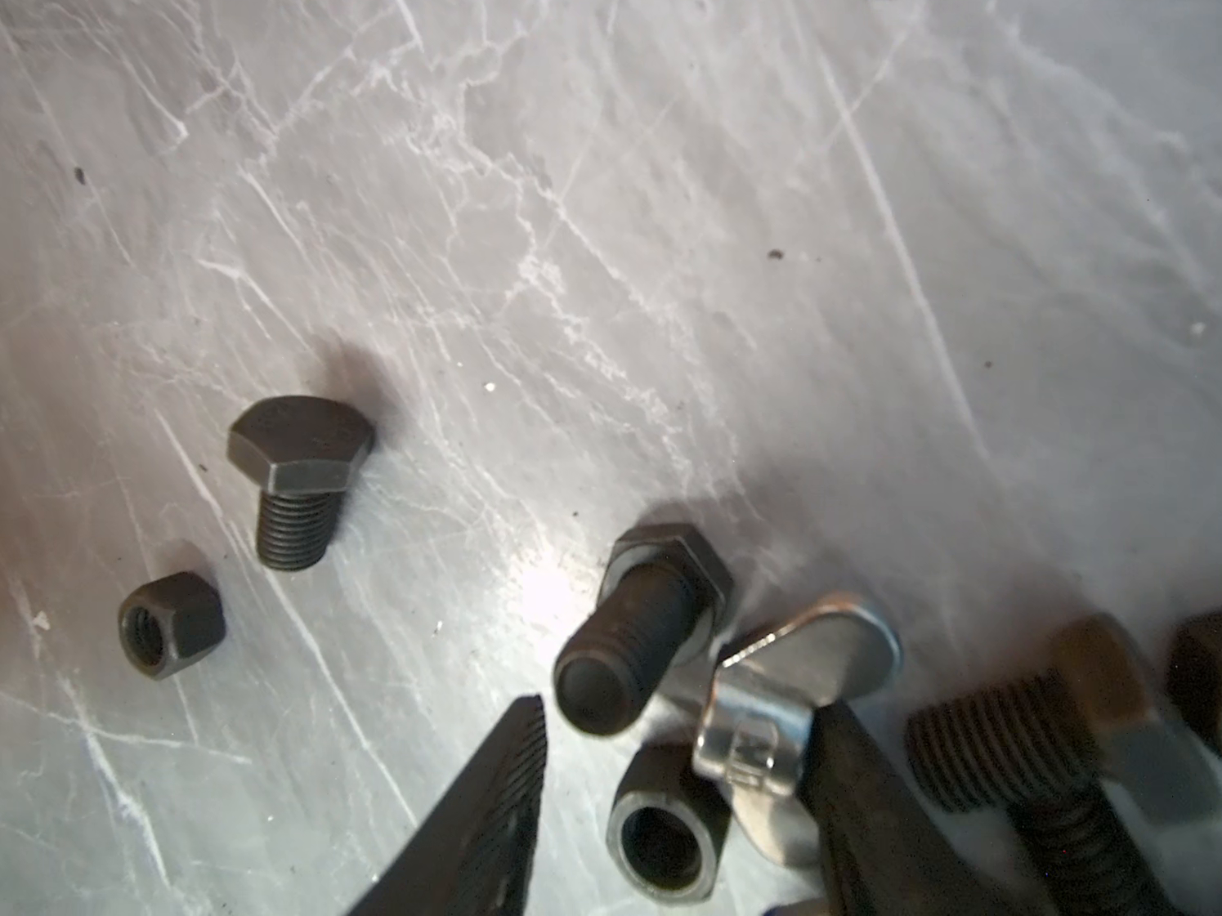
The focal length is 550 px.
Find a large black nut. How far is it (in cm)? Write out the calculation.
Position in the image: (172, 611)
Endpoints: (150, 581), (191, 663)
Apparent span = √((191 − 150)² + (663 − 581)²) = 92 px
Physical span ≈ 2.2 cm
Distance = focal length × physical span / apparent span = 550 × 2.2 / 92 = 13.2 cm
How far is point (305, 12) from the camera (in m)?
0.116
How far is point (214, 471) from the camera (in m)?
0.139
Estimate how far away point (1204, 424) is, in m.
0.076
